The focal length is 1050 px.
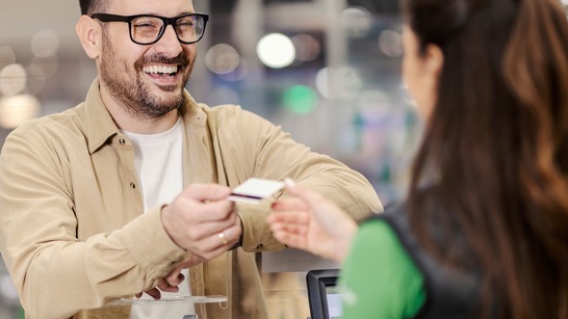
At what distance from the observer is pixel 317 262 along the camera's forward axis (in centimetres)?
194

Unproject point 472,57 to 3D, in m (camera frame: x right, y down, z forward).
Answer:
(0.22, -0.12, 1.25)

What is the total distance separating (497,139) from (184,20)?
1131 millimetres

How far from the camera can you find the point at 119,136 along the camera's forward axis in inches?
86.0

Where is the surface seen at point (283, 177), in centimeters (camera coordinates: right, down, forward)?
(0, 4, 227)

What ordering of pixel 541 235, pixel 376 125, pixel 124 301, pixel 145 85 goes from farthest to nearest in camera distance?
pixel 376 125 → pixel 145 85 → pixel 124 301 → pixel 541 235

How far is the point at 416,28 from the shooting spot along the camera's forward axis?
1310 millimetres

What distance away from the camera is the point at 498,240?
3.93ft

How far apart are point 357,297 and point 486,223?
0.57 ft

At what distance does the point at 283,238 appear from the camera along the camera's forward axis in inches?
65.3

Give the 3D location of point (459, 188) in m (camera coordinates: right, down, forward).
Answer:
(0.20, 0.03, 1.22)

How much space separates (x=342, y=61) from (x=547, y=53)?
9.26 meters

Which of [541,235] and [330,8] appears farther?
[330,8]

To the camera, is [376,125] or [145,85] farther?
[376,125]

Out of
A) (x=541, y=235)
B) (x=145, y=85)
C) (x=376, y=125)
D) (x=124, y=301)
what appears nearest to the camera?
(x=541, y=235)

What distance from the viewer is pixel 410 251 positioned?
3.98 ft

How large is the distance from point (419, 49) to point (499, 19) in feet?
0.37

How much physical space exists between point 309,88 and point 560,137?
976cm

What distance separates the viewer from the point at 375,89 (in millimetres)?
10327

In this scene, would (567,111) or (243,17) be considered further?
(243,17)

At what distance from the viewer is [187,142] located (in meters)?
2.27

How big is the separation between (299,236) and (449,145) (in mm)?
465

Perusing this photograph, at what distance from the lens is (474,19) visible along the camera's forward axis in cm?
125
